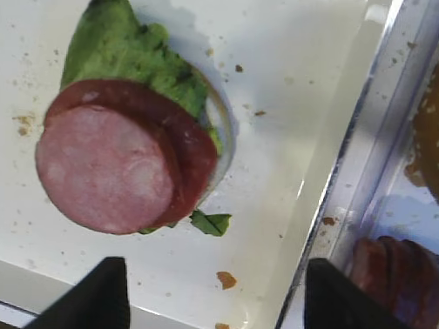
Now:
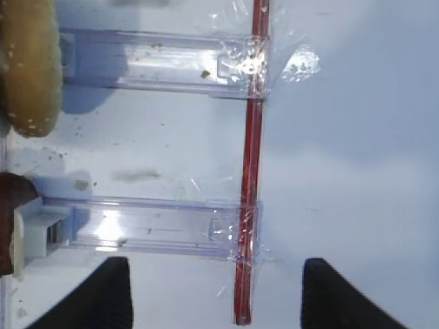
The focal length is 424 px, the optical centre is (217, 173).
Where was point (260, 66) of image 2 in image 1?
out of view
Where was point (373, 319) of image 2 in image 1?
on the gripper
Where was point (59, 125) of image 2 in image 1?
out of view
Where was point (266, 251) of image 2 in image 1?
out of view
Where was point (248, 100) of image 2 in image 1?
out of view
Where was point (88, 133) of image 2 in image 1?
out of view
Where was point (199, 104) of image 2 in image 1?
out of view
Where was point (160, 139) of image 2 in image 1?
out of view
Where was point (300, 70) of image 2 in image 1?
out of view
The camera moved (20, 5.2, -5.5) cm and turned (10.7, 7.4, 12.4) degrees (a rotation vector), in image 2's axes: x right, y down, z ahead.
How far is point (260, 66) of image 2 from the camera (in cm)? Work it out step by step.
Match in image 1: out of view, so can't triangulate
Depth by eye ≈ 27.1 cm
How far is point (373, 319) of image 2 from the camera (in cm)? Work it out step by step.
Match in image 1: it moves with the camera, so can't triangulate
Depth by eye ≈ 8.4 cm
